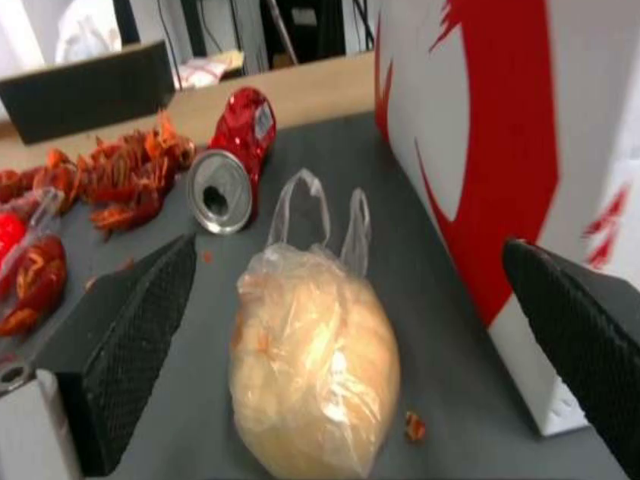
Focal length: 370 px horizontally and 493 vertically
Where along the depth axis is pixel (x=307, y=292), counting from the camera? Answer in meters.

about 0.151 meters

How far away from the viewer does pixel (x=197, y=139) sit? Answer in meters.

about 0.489 meters

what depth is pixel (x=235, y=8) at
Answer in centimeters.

about 174.0 centimeters

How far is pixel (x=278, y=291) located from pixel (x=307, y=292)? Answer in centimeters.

about 1.3 centimeters

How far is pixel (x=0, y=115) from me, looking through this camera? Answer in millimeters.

about 636 millimeters

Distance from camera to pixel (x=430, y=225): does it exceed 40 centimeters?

no

